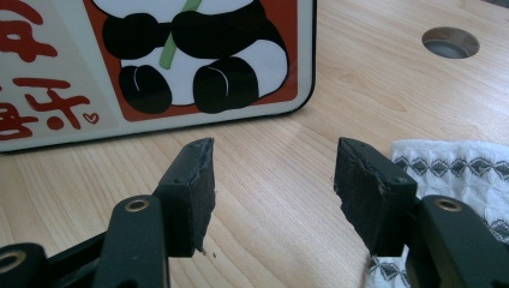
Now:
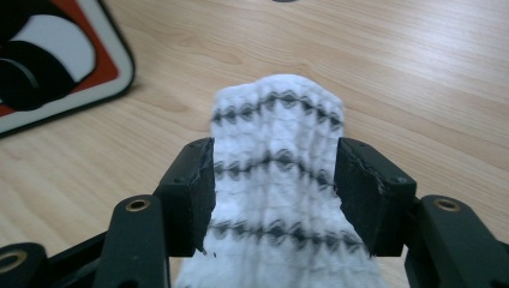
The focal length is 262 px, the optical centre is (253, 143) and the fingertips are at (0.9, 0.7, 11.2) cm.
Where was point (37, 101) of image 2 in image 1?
[220, 107]
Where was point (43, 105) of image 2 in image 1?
[223, 111]
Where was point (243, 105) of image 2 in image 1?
[435, 160]
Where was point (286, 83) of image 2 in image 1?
[499, 153]
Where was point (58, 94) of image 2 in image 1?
[239, 104]
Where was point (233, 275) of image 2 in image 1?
out of view
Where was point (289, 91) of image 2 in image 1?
[503, 162]
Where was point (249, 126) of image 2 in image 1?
[438, 182]
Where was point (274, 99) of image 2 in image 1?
[485, 166]
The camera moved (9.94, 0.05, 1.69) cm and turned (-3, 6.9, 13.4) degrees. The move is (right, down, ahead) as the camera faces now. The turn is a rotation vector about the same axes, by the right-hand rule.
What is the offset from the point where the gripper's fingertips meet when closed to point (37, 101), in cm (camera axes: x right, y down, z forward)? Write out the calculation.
Same point in image 1: (220, 107)
Lens distortion: small
Without the rotation = (220, 107) rotated by (3, -6.9, -13.4) degrees = (178, 105)
Shift in x = 178 - 37 = 141 px
Pixels from centre = 178 - 253 = -75 px
Depth = (focal length * move right - pixels from centre * move ahead) / shift = (262 * 9.94 - (-75) * 1.69) / 141 = (2604.28 - (-126.75)) / 141 = 2731.03 / 141 = 19.4 cm
Right of the camera ≈ -16.2 cm
Down from the camera ≈ -3.2 cm
From the fingertips = (right, down, depth) - fingertips = (-16.2, -3.2, 19.4) - (0.9, 0.7, 11.2) = (-17.1, -3.9, 8.2) cm
Would closing now pinch that exact spot? no
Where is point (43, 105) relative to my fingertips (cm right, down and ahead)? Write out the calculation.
Same point in image 1: (223, 111)
Lens distortion: small
Without the rotation = (223, 111) rotated by (3, -6.9, -13.4) degrees = (182, 108)
Shift in x = 182 - 43 = 139 px
Pixels from centre = 182 - 253 = -71 px
Depth = (focal length * move right - pixels from centre * move ahead) / shift = (262 * 9.94 - (-71) * 1.69) / 139 = (2604.28 - (-119.99)) / 139 = 2724.27 / 139 = 19.6 cm
Right of the camera ≈ -15.9 cm
Down from the camera ≈ -2.9 cm
From the fingertips = (right, down, depth) - fingertips = (-15.9, -2.9, 19.6) - (0.9, 0.7, 11.2) = (-16.8, -3.6, 8.4) cm
Would closing now pinch that exact spot? no
